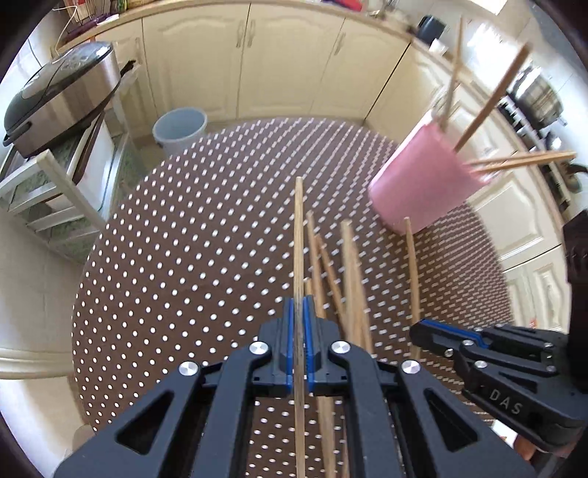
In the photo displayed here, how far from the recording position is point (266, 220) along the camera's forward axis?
193mm

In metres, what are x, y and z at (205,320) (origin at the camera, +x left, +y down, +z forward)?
(0.067, 0.055, 0.153)

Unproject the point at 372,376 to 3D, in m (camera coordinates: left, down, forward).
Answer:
(-0.025, 0.042, 0.062)

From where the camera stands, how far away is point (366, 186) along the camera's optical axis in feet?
0.78

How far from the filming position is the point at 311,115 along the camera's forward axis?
3.936ft

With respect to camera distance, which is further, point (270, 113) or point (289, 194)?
point (270, 113)

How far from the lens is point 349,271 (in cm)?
19.0

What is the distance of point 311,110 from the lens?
1.16 metres

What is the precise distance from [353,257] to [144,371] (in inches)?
7.94

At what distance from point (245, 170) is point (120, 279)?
0.501 ft

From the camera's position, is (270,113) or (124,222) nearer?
(124,222)

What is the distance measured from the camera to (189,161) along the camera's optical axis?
0.644ft

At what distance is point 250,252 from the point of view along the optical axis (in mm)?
181

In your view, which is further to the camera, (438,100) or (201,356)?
(438,100)

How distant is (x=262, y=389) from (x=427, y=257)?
0.744 feet

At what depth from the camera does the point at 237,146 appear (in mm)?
216

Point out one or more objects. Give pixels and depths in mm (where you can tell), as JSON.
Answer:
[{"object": "single chopstick", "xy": [298, 235]}, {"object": "dotted table", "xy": [183, 238], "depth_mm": 170}]

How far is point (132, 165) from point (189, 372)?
0.92 m
